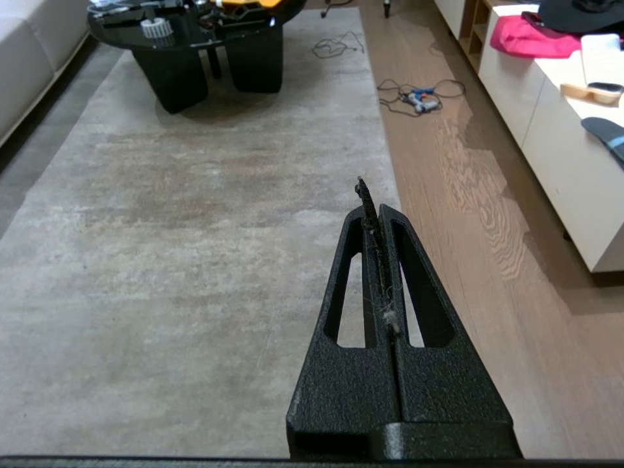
Distance of the surface at 103,439 from the lens?
1. 2.0 ft
2. 5.9 ft
3. 3.4 ft
=> 3
Can you tell how far the surface at 516,38 is from the camera?
1. 4.6 ft
2. 3.0 ft
3. 7.0 ft
=> 1
Say which is nearer to the lens: the surface at 570,82 or the surface at 147,103.
1. the surface at 147,103
2. the surface at 570,82
=> 2
Which one is less deep in the scene, the surface at 216,86 or the surface at 280,316?
1. the surface at 280,316
2. the surface at 216,86
=> 1
